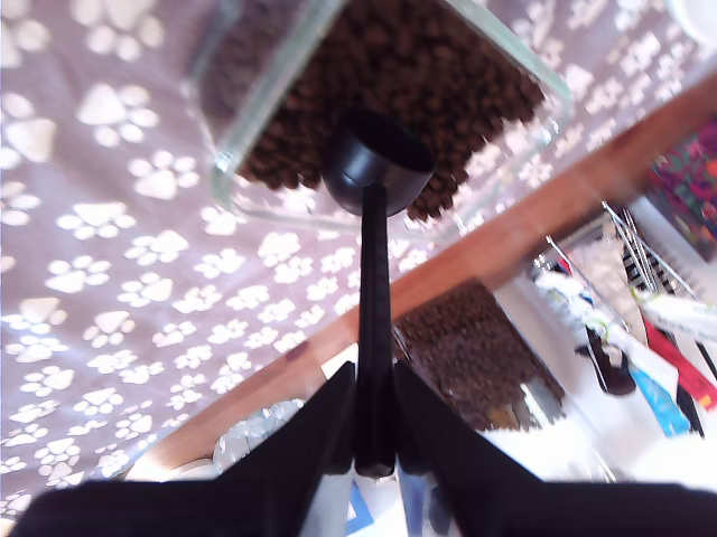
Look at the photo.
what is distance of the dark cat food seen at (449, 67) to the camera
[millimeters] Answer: 239 mm
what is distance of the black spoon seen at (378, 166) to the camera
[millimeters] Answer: 196 mm
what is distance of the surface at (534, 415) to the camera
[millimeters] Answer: 594 mm
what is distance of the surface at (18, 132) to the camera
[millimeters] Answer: 202 mm
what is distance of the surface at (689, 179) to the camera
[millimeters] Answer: 598 mm
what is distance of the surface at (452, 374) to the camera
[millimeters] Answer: 577 mm
